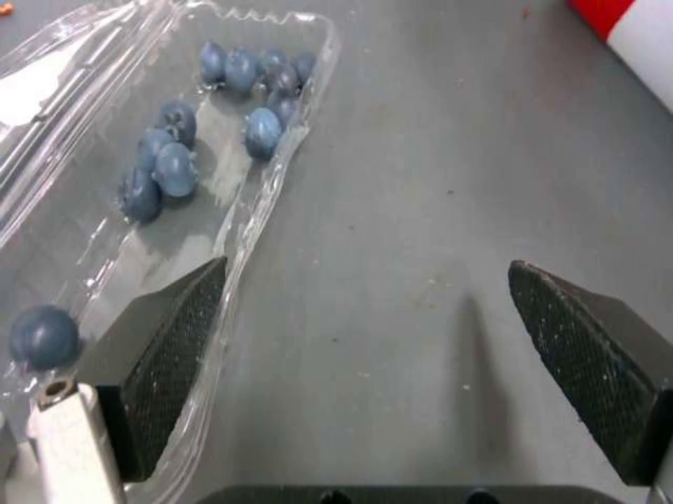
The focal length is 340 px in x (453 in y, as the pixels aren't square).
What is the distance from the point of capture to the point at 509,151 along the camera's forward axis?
0.178 m

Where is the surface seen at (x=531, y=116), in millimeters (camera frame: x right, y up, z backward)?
(110, 59, -191)

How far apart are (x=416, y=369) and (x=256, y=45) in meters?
0.202

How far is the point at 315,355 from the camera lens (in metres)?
0.128

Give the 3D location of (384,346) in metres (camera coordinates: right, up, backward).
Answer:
(0.018, -0.026, -0.129)

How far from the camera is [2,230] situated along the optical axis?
0.537 feet

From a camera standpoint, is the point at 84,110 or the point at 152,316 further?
the point at 84,110

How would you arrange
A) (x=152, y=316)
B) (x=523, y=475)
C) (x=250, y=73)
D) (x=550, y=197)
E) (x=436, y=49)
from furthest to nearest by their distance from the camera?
(x=436, y=49) → (x=250, y=73) → (x=550, y=197) → (x=523, y=475) → (x=152, y=316)

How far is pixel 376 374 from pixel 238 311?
0.191 feet

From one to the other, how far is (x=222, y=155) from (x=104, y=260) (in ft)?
0.221

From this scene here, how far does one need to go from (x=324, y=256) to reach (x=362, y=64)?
122 millimetres

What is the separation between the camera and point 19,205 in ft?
0.563

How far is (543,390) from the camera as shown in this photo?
0.392 ft

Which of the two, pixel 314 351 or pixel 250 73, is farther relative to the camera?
pixel 250 73

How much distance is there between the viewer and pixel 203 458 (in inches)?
4.44

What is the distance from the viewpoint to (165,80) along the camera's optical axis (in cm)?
22.1

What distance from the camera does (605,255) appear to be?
14.5 centimetres

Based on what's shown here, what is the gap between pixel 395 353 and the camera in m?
0.128

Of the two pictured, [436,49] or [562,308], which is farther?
[436,49]

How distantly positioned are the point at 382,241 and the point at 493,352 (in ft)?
0.184

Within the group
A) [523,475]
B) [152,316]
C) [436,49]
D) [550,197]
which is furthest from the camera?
[436,49]

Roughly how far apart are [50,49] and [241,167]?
0.192 metres

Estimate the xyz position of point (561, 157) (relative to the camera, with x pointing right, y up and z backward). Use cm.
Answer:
(11.6, 3.8, -17.4)
